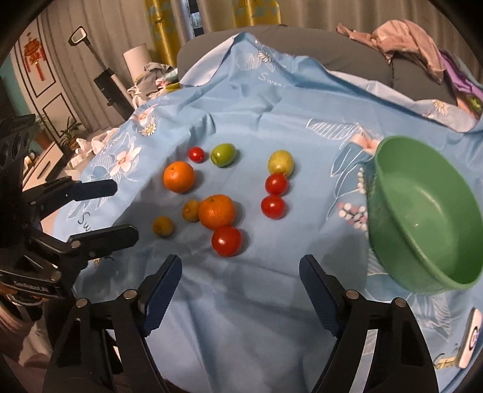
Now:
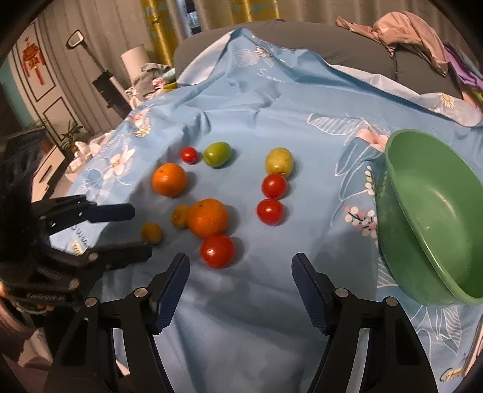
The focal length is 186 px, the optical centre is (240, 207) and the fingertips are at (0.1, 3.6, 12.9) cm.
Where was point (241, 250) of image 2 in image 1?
[248, 240]
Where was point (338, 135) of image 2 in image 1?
[334, 140]
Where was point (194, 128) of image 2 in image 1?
[200, 129]
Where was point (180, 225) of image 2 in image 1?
[190, 218]
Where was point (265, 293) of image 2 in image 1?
[270, 279]
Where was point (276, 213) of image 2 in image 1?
[279, 208]
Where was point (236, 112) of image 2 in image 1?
[239, 115]
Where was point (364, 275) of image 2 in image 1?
[355, 264]
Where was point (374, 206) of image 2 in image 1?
[365, 203]
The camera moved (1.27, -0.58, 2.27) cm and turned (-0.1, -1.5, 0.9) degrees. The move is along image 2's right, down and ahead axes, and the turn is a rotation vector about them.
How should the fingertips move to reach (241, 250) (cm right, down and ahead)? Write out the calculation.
Same point in image 1: (248, 240)
Lens distortion: small
Corrected for the turn = (248, 240) rotated by (0.1, 1.5, -0.9) degrees = (253, 240)
Parallax in x = 253 - 241 = 12 px
Pixels from centre = 253 - 240 = 13 px
Depth = (focal length * move right - pixels from centre * move ahead) / parallax = (186 * 1.27 - 13 * 2.27) / 12 = (236.22 - 29.51) / 12 = 206.71 / 12 = 17.2 cm
Right of the camera = (x - centre x) * depth / focal length = (241 - 240) * 17.2 / 186 = 0.1 cm
Down from the camera = (y - centre y) * depth / focal length = (250 - 207) * 17.2 / 186 = 4.0 cm
Offset = (right, down, depth) - fingertips = (0.1, 4.0, 17.2) - (0.1, 3.6, 12.9) = (0.0, 0.4, 4.3) cm
Would the fingertips close on that exact spot? no
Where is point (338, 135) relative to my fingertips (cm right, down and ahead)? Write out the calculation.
Same point in image 1: (334, 140)
Lens distortion: too large to triangulate
Estimated depth ≈ 23.9 cm
Right of the camera ≈ 14.8 cm
Down from the camera ≈ -10.8 cm
Offset = (right, down, depth) - fingertips = (14.8, -10.8, 23.9) - (0.1, 3.6, 12.9) = (14.7, -14.4, 11.0) cm
Would the fingertips close on that exact spot? no
